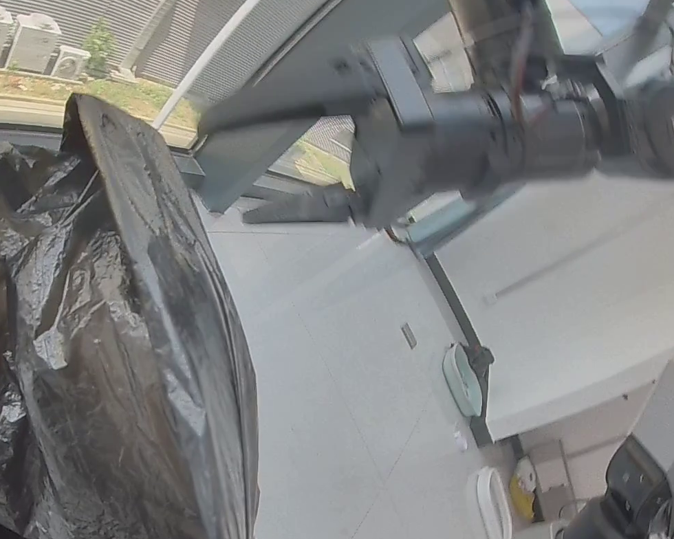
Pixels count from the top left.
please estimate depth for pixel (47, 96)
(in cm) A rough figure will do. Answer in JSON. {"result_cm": 48}
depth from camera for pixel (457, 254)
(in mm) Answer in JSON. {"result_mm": 3023}
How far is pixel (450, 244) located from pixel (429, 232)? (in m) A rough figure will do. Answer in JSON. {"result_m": 0.31}
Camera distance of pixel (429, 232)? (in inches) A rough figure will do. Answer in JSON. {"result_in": 111}
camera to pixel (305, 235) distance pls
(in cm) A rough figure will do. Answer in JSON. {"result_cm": 130}
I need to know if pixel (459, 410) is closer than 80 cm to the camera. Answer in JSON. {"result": false}
